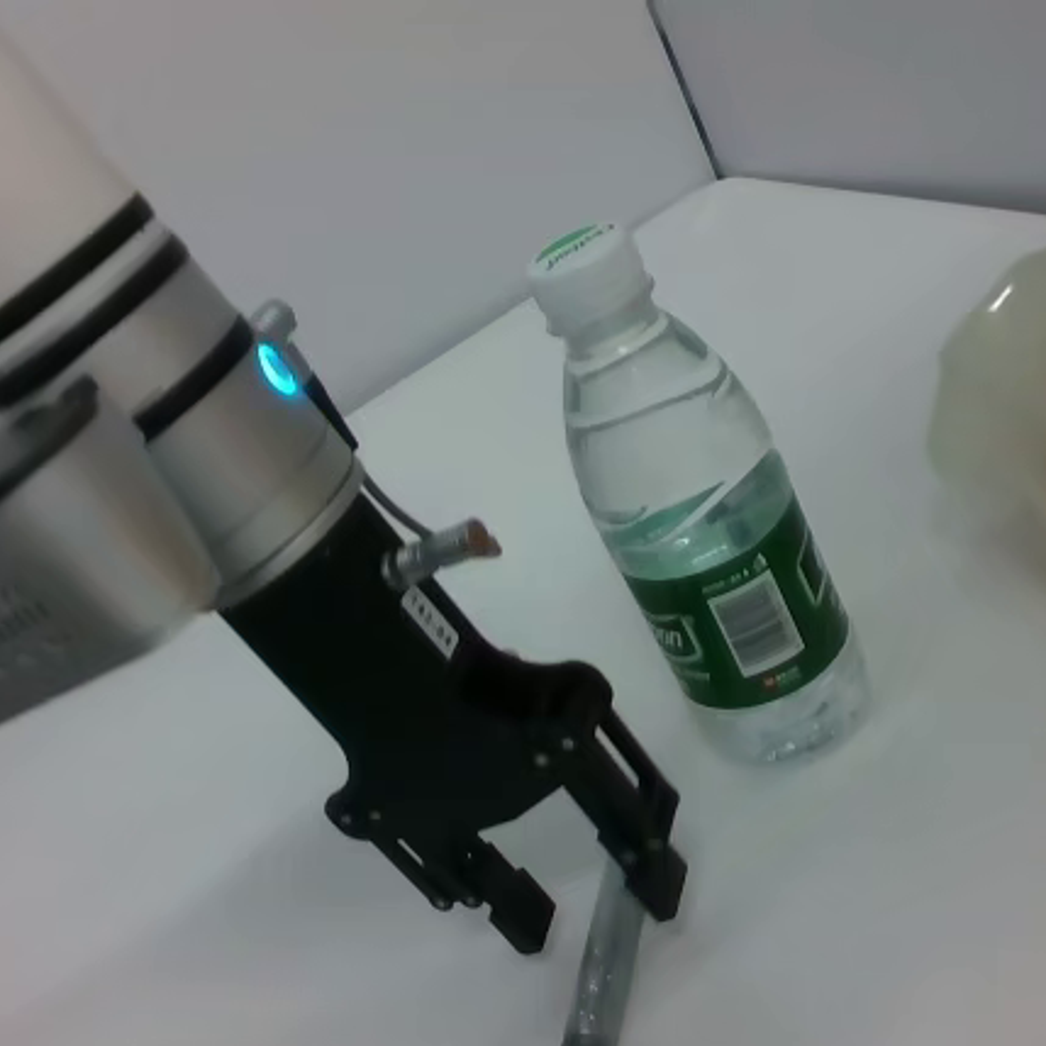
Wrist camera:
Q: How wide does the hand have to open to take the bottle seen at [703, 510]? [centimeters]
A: 5.8 cm.
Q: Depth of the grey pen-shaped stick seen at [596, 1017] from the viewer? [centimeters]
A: 41.4 cm.
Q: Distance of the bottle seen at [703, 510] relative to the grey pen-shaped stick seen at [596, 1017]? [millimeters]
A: 147 mm.
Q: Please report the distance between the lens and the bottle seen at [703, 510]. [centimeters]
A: 42.8 cm.
